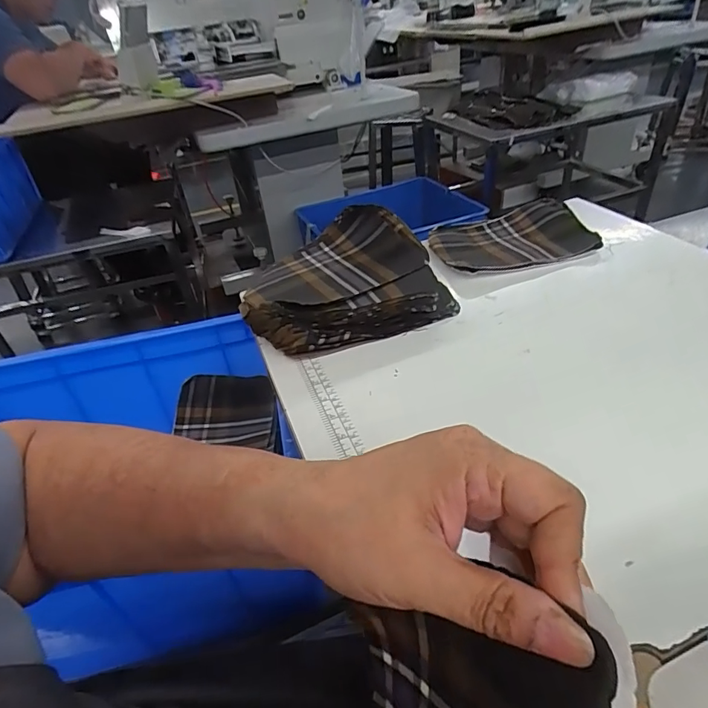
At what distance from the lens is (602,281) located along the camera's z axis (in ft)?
1.804

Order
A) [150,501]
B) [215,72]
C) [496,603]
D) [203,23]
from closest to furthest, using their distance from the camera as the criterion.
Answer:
[496,603] < [150,501] < [203,23] < [215,72]

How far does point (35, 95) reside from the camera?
1.284m

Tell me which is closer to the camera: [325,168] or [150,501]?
[150,501]

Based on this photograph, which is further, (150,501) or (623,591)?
(623,591)

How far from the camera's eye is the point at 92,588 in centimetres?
42.1

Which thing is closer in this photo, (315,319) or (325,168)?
(315,319)

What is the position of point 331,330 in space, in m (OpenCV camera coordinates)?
(-0.022, -0.023, 0.464)

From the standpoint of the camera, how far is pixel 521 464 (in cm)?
17.5

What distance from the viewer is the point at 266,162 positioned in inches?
63.12

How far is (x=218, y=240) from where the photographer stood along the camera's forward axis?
241.0cm

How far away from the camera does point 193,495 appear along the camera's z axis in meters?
0.217

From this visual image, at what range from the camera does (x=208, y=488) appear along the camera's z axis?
0.215 m

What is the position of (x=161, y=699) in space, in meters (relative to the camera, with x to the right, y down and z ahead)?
(-0.146, 0.262, 0.359)

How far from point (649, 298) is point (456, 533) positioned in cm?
48.8

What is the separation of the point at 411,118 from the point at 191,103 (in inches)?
47.33

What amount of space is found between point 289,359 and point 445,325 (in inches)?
6.73

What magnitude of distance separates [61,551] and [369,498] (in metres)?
0.195

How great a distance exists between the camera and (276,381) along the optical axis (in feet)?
1.526

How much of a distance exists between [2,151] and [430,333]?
1286mm

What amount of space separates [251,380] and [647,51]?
2.408 meters

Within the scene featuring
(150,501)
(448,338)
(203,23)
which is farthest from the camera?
(203,23)

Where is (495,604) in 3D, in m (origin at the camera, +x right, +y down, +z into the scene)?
(0.048, 0.084, 0.158)
